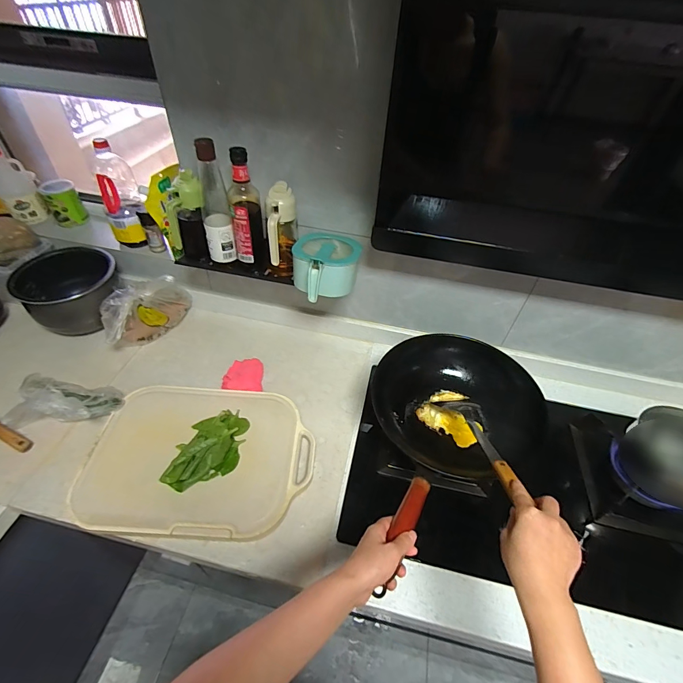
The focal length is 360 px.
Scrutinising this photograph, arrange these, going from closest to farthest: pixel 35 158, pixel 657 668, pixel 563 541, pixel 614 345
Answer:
1. pixel 563 541
2. pixel 657 668
3. pixel 614 345
4. pixel 35 158

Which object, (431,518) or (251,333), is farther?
(251,333)

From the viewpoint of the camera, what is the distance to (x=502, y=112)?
1.108m

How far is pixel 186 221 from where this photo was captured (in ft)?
2.538

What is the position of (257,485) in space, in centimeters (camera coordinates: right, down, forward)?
(-15.9, 27.4, 68.2)

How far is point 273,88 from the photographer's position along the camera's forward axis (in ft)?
2.111

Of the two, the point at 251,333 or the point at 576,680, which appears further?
the point at 251,333

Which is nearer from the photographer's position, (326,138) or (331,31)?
(331,31)

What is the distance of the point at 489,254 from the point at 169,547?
829 mm

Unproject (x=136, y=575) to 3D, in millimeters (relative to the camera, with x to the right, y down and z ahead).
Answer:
(-676, 771, 1184)

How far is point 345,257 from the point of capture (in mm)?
743

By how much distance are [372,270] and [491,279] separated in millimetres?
264

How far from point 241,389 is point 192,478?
0.220m

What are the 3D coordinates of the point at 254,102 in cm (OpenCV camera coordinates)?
(-16.1, -44.3, 66.4)

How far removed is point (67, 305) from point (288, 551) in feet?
2.488

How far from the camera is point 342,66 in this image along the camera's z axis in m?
0.589

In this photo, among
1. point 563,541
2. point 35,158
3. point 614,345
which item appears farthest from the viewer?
point 35,158

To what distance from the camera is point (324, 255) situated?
28.78 inches

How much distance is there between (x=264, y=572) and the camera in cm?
61.1

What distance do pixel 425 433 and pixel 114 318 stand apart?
29.61 inches

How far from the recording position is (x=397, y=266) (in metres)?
0.820

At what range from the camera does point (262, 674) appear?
0.342 metres

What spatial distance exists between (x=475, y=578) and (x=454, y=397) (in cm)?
32.7
